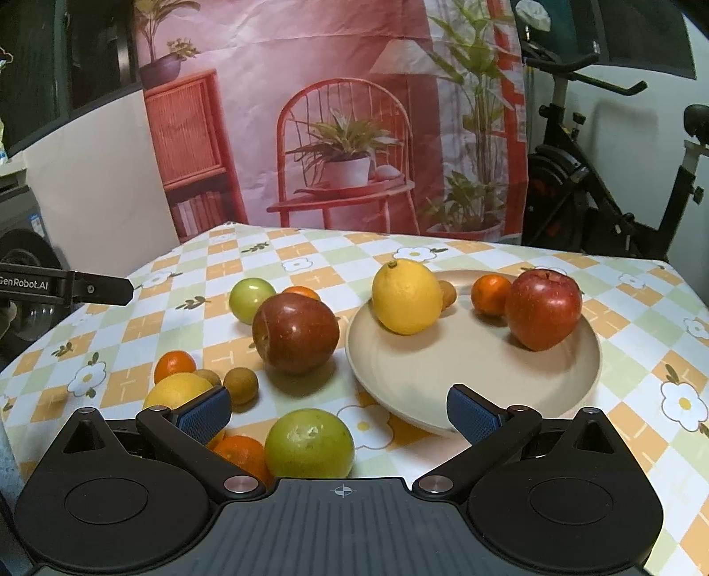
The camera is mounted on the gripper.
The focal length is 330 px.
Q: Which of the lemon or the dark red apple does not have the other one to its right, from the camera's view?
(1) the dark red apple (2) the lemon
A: (2)
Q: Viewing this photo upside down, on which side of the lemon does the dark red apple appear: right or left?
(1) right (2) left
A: (1)
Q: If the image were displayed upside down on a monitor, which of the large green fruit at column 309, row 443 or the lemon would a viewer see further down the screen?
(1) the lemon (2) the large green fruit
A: (1)
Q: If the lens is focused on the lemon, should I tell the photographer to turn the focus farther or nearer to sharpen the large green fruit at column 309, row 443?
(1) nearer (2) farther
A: (1)
